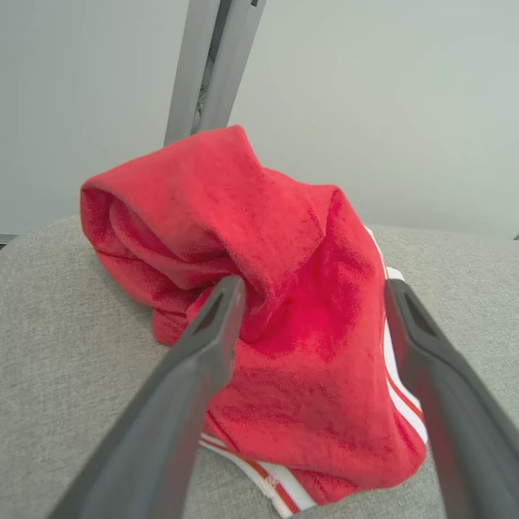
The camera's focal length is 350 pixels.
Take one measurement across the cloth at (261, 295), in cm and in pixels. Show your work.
Real size: about 17.2 cm
Endpoints: (177, 143), (369, 488)
Size in pixels = sqrt((369 - 177)^2 + (488 - 143)^2) = 395 px
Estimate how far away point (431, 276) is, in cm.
34.1
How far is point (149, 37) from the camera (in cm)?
40.5
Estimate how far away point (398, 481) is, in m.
0.16
